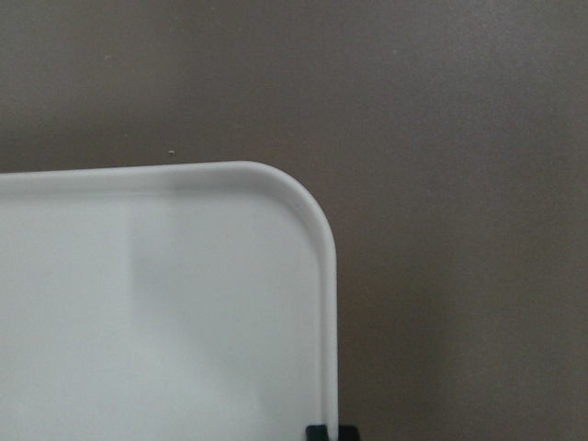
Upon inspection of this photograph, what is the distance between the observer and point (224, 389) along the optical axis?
211mm

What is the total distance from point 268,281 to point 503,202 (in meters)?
0.123

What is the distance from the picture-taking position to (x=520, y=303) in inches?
8.20

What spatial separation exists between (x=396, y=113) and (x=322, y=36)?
0.059 metres

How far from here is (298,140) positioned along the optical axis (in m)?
0.232

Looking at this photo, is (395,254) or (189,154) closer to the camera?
(395,254)

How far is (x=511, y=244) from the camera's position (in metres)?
0.210

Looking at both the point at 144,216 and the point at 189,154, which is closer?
the point at 144,216

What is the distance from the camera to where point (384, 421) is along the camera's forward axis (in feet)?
0.723

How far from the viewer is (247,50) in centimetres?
23.9

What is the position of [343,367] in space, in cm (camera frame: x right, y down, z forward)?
(2.5, 7.8, 22.5)

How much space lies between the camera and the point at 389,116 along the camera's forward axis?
0.730 feet

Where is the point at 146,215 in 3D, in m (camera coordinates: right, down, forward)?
(-0.078, -0.002, 0.224)

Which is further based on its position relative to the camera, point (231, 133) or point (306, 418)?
point (231, 133)

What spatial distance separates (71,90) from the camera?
0.261m

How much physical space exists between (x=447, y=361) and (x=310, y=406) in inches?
2.86

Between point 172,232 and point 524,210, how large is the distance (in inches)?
6.99

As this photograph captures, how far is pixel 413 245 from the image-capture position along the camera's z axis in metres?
0.219

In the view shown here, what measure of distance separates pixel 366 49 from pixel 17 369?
25.1 cm

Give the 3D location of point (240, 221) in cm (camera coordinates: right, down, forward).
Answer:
(-2.8, 0.1, 21.8)

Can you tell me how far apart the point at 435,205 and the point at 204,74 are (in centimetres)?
14.7
